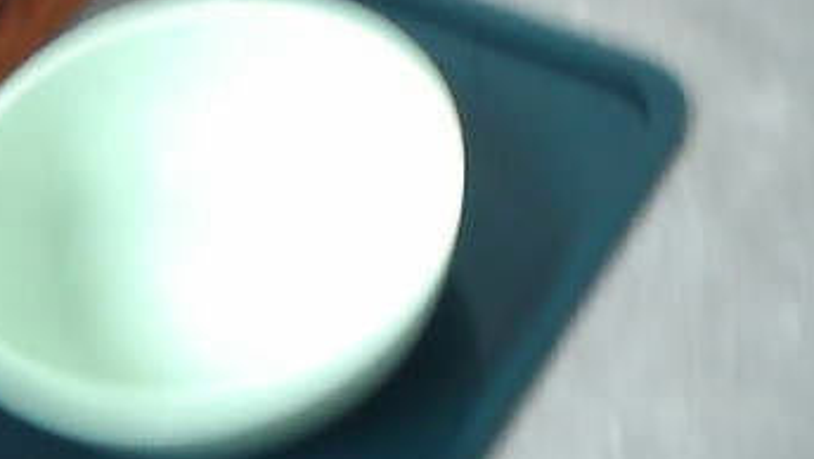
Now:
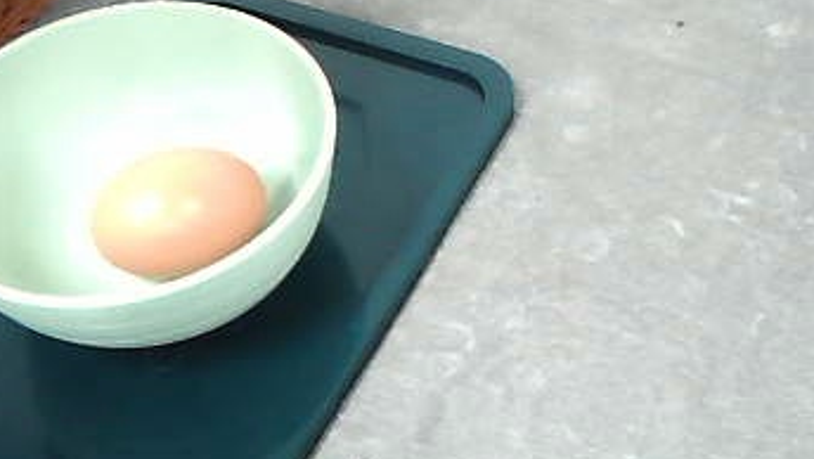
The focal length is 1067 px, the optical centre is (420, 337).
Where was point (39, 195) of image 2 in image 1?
[97, 231]
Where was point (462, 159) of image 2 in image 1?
[616, 198]
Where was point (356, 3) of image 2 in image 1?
out of view
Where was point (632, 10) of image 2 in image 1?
out of view
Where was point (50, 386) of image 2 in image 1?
out of view
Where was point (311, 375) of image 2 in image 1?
out of view
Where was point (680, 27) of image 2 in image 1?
out of view
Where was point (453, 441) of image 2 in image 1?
out of view
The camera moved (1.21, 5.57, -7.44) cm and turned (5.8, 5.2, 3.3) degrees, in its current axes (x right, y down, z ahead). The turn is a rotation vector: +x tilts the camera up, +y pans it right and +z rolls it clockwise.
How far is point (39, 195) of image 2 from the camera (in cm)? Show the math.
Same point in image 1: (97, 231)
Lens distortion: small
With the camera's turn undone = (97, 231) rotated by (-5.8, -5.2, -3.3) degrees = (-13, 360)
Parallax in y = 360 − 195 = 165 px
Pixels from centre = 360 − 337 = 23 px
Depth = (focal length × move down − pixels from centre × move ahead) ÷ parallax = (1067 × 5.57 − 23 × (-7.44)) ÷ 165 = (5943.19 − (-171.12)) ÷ 165 = 6114.31 ÷ 165 = 37.1 cm
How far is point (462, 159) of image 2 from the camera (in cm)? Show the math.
Same point in image 1: (616, 198)
Lens distortion: small
With the camera's turn undone = (616, 198) rotated by (-5.8, -5.2, -3.3) degrees = (511, 300)
Parallax in y = 300 − 159 = 141 px
Pixels from centre = 300 − 337 = -37 px
Depth = (focal length × move down − pixels from centre × move ahead) ÷ parallax = (1067 × 5.57 − (-37) × (-7.44)) ÷ 141 = (5943.19 − 275.28) ÷ 141 = 5667.91 ÷ 141 = 40.2 cm
